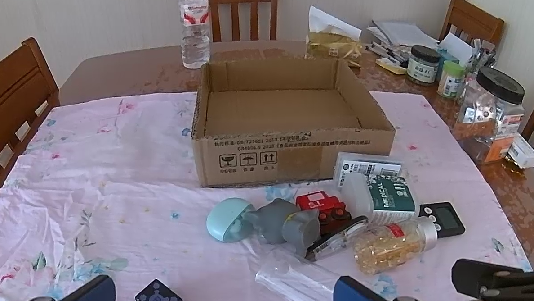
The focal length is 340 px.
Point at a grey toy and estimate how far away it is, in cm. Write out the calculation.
Position in the image: (279, 220)
Edges: (255, 210), (319, 237)
Size in pixels = √((319 − 255)² + (237 − 210)²) = 69 px
Physical size ≈ 7.1 cm
Distance = focal length × physical size / size in pixels = 340 × 7.1 / 69 = 35.0 cm
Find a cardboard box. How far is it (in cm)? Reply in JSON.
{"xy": [269, 120], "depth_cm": 51.1}
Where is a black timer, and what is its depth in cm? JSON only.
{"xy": [447, 222], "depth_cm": 35.0}
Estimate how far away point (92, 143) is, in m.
0.504
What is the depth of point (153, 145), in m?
0.492
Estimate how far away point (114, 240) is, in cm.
36.9
